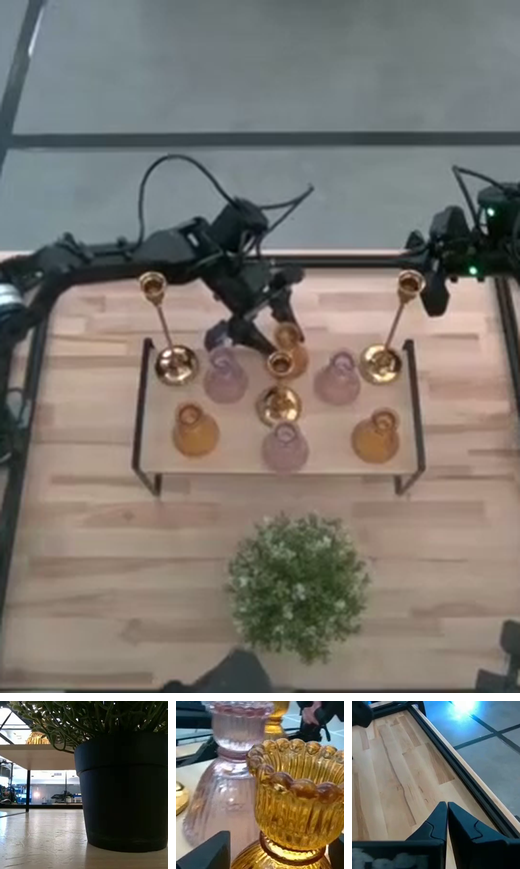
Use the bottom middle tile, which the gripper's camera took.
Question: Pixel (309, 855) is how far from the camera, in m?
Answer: 0.092 m

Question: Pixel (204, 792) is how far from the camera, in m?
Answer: 0.168 m

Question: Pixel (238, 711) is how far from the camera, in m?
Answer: 0.141 m

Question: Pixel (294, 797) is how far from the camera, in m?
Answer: 0.077 m

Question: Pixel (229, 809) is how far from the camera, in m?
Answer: 0.160 m

